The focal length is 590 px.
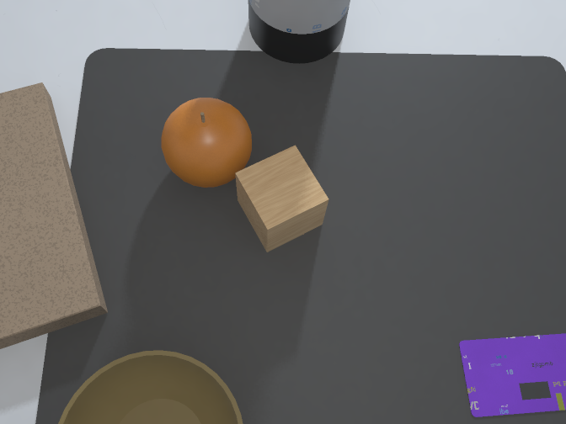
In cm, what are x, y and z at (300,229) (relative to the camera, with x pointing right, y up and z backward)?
(1.3, -1.3, -44.9)

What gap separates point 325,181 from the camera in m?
0.483

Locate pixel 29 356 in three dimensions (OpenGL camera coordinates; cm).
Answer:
(-17.9, -10.2, -42.4)

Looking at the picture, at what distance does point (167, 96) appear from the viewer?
508 millimetres

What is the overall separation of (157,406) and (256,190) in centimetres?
16.4

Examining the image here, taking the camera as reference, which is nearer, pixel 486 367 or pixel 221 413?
pixel 221 413

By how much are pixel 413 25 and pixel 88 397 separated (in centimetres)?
41.8

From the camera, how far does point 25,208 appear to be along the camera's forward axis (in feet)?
1.445

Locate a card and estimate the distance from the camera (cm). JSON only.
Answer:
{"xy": [521, 375], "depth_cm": 42.7}

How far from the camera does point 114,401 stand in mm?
401

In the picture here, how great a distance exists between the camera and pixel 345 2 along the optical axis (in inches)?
18.97

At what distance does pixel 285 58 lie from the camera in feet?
1.713

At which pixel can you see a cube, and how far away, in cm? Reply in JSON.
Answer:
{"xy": [281, 198], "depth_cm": 42.1}

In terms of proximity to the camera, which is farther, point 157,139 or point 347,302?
point 157,139

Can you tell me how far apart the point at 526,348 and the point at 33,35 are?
1.594 ft

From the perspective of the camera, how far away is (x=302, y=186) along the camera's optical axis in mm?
425

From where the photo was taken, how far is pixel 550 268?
0.460 m

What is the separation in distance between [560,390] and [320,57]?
1.090ft
